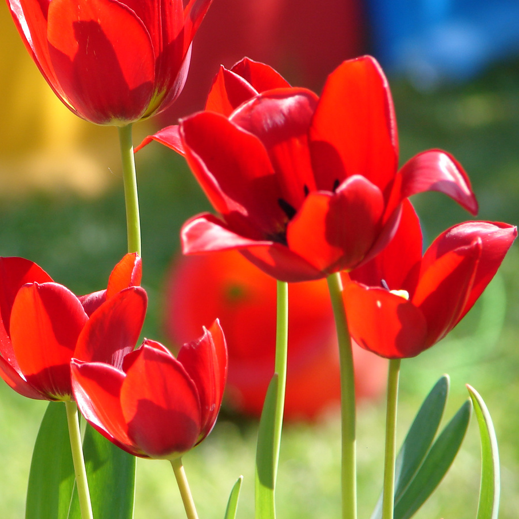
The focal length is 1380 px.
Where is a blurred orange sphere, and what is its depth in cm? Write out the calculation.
Location: (257, 333)
Edges: (171, 273), (374, 396)
Apparent size = √((374 − 171)² + (396 − 273)²) = 237 px
Real size ≈ 26.1 cm
Distance = focal length × real size / apparent size = 1380 × 26.1 / 237 = 152.0 cm
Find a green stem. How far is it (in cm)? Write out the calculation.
Location: (279, 371)
Edges: (274, 490), (282, 281)
Apparent size = √((282 − 274)² + (490 − 281)²) = 209 px
Real size ≈ 6.4 cm
Distance = focal length × real size / apparent size = 1380 × 6.4 / 209 = 42.3 cm
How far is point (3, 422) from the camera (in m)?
1.595
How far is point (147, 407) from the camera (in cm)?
37.1
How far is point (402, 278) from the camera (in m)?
0.399
